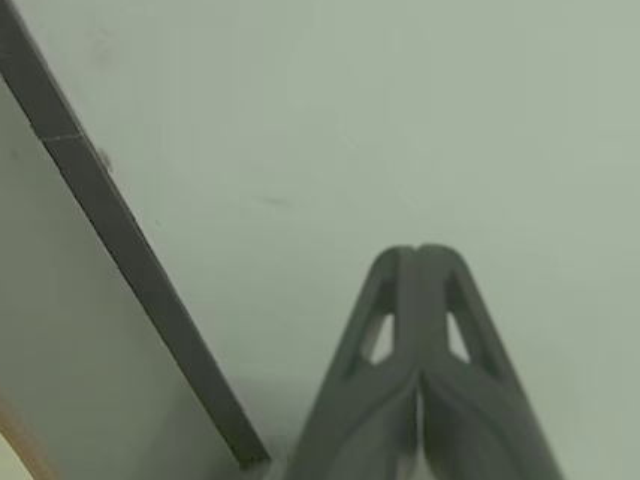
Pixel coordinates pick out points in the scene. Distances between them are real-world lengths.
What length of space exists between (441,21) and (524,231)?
214mm

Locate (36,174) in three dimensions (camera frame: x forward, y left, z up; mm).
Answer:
(724, 260, 63)

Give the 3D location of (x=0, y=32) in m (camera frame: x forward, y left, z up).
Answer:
(0.645, 0.266, 0.175)

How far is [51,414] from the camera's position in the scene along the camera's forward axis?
2.371 ft

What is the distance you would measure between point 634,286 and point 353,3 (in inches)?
14.26

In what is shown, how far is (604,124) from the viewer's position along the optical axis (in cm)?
56.7

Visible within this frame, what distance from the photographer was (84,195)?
74.6 cm

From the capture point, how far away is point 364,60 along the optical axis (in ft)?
1.916

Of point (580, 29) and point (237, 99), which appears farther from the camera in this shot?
point (237, 99)

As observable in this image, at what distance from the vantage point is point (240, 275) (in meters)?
0.777

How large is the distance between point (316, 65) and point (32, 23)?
0.239m

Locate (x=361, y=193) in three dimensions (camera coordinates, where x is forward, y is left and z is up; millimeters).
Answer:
(673, -38, 42)

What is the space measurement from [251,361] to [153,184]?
9.72 inches

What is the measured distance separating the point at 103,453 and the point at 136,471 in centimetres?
5.3

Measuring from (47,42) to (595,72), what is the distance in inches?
17.83

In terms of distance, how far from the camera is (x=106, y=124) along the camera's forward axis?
2.255ft

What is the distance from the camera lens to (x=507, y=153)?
1.995ft

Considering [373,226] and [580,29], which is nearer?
[580,29]

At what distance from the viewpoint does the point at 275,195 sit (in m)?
0.696

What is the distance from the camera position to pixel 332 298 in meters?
0.765

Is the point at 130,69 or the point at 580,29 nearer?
the point at 580,29
